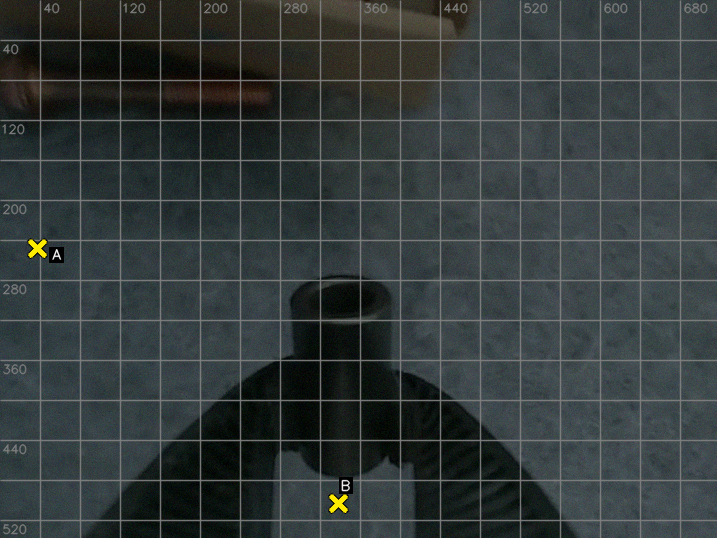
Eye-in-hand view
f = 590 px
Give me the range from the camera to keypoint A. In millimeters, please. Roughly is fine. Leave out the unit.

179

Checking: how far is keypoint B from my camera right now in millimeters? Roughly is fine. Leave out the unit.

180

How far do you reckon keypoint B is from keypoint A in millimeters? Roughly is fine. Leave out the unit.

118

